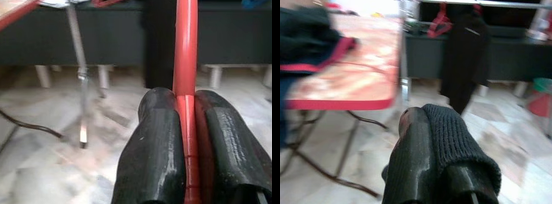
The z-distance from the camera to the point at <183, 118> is nine centimetres.
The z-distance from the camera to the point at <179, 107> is nine centimetres.
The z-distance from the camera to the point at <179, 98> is nine centimetres.
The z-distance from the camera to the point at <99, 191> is ninety-seven centimetres.
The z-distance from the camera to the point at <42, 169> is one hundred seven centimetres.
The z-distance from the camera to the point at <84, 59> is one hundred thirteen centimetres.
